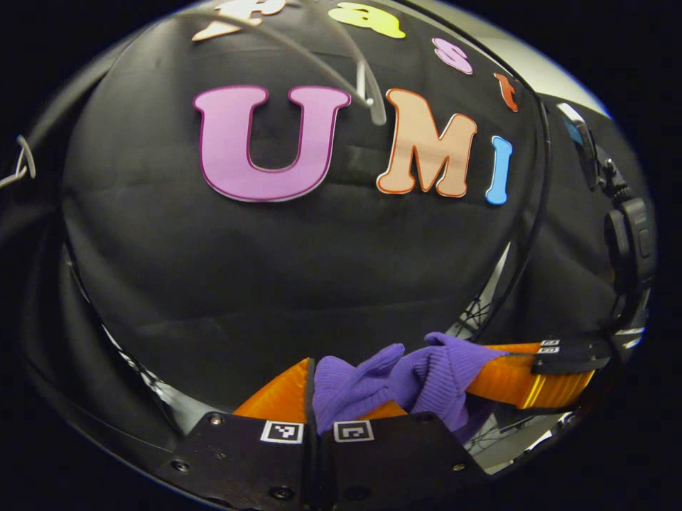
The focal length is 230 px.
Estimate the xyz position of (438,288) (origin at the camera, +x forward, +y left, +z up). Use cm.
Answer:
(67.6, -31.5, -11.8)

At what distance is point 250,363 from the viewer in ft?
1.80

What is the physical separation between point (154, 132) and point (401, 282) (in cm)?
73.3

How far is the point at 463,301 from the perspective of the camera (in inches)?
27.59

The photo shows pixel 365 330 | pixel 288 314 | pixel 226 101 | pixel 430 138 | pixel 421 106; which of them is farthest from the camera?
pixel 365 330

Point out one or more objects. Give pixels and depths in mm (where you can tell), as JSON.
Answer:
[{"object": "white hanger", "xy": [361, 85]}, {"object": "purple knitted garment", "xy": [361, 387]}, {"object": "black cloth wall", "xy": [292, 284], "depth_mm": 501}]

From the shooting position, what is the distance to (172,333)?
404 millimetres

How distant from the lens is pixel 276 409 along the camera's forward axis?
0.08 meters

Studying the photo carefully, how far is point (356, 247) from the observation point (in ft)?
1.71

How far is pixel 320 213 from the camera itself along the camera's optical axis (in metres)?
0.46

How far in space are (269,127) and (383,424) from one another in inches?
18.92

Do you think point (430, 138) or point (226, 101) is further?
point (430, 138)

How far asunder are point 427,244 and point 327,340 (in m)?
0.43

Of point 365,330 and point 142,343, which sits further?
point 365,330

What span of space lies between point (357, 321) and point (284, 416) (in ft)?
1.96

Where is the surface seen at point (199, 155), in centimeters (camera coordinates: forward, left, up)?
(32.6, 25.8, 21.6)

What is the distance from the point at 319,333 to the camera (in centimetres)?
60.7

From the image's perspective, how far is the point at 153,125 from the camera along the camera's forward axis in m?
0.25
